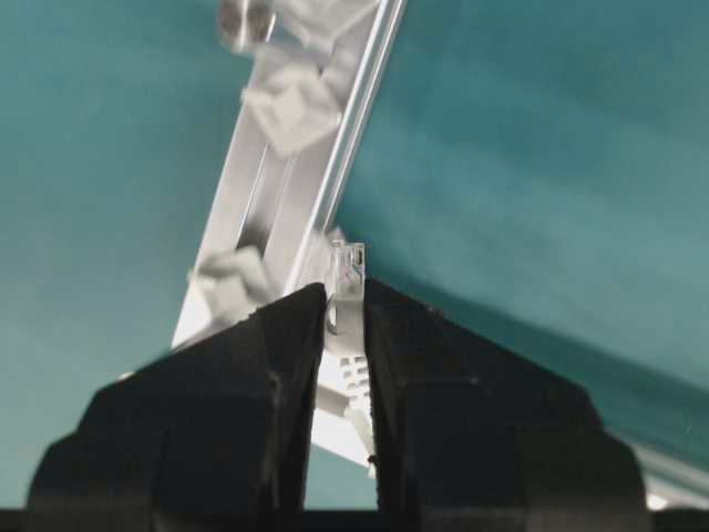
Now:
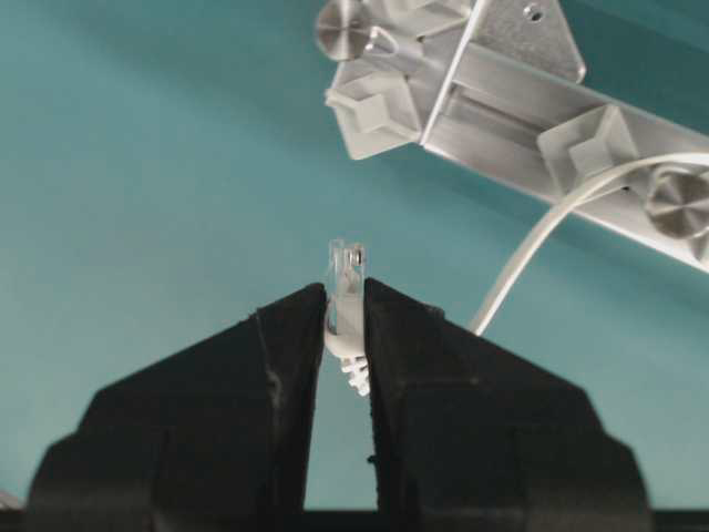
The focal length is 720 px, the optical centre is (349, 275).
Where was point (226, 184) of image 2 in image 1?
hidden
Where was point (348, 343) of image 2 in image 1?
moved
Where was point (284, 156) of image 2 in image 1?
hidden
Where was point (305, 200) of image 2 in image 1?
hidden
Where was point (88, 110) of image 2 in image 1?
out of view
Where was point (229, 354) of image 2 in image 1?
on the gripper
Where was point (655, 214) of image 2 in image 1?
hidden
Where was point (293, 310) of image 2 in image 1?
on the gripper
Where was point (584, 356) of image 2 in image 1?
out of view
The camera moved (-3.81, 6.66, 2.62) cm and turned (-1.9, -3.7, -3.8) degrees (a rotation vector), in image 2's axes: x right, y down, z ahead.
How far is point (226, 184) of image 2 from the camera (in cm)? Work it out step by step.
In image 1: hidden, so can't triangulate
Depth by eye ≈ 24.4 cm
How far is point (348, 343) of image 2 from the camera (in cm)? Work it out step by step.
In image 1: it moved, so can't triangulate
Depth by eye ≈ 15.7 cm
